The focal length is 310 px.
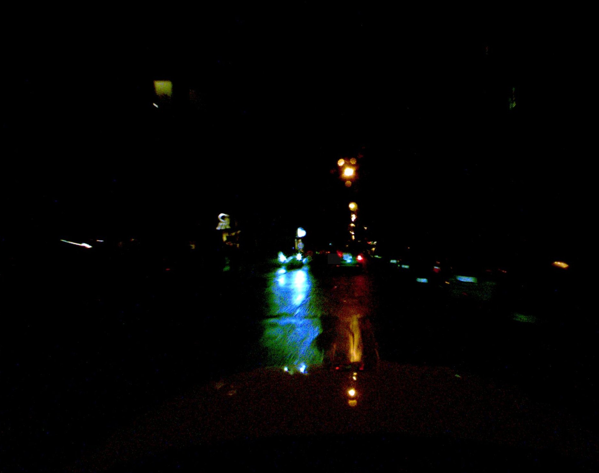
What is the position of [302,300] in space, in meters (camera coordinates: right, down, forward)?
(0.08, 1.87, 9.25)

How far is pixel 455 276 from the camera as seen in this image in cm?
679

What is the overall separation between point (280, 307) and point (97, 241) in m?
13.7

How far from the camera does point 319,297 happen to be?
964 cm

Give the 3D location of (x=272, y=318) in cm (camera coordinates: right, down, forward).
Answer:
(-63, 188, 735)

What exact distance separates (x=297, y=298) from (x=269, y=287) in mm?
2894

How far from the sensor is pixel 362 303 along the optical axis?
8.56m

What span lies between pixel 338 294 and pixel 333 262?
8.95 meters

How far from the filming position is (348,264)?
61.6ft

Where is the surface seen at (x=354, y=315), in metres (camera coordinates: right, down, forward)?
(1.33, 1.88, 7.41)

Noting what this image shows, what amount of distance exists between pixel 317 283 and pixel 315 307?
207 inches

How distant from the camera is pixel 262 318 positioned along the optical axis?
23.8 feet

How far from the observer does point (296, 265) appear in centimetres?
2602

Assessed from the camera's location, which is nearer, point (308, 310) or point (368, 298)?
point (308, 310)

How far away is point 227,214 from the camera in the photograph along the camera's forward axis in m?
19.3

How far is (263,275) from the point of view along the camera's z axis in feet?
58.4

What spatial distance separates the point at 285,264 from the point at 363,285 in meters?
14.1

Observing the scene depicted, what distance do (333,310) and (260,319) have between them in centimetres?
178

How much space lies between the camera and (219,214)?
64.2 ft
